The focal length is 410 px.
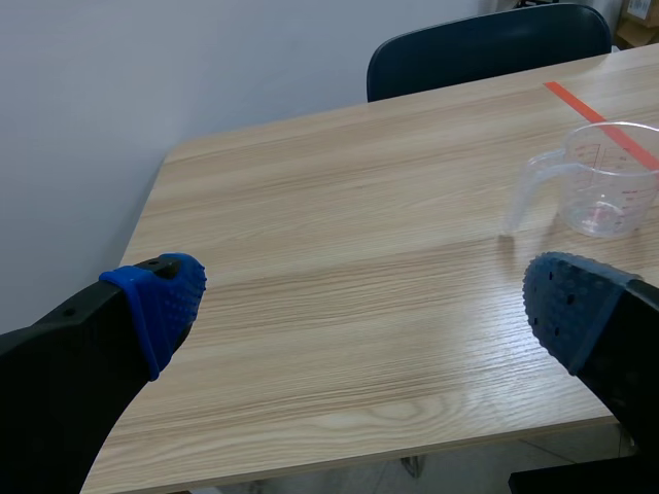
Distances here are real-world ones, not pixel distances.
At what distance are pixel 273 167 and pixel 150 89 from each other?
0.825ft

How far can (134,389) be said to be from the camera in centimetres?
8.9

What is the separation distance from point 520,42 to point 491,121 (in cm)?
24.4

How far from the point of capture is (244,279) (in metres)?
0.448

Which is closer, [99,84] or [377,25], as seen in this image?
[99,84]

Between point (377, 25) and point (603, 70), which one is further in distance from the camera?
point (377, 25)

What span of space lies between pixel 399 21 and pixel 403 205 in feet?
3.460

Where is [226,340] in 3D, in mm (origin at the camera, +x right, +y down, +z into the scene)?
(-103, 83, 391)

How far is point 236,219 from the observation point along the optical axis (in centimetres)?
53.2

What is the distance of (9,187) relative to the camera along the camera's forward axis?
51.4 cm

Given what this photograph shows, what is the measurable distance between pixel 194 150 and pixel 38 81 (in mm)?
232

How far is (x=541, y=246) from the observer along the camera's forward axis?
40.9 cm

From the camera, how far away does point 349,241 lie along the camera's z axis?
0.465 metres

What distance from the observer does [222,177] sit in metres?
0.615

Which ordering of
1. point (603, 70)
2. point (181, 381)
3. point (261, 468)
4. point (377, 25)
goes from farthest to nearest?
point (377, 25)
point (603, 70)
point (181, 381)
point (261, 468)

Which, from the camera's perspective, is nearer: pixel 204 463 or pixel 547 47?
pixel 204 463

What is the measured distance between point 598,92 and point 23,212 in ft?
2.772

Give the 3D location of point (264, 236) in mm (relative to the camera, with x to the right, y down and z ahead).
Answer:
(-84, -23, 497)

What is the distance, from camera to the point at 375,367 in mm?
344

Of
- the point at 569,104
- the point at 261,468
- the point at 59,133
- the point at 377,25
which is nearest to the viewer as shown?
the point at 261,468

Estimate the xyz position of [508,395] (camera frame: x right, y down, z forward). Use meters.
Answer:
(0.135, 0.108, 0.308)

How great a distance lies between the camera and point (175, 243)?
0.516 meters

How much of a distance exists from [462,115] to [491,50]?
0.201 meters
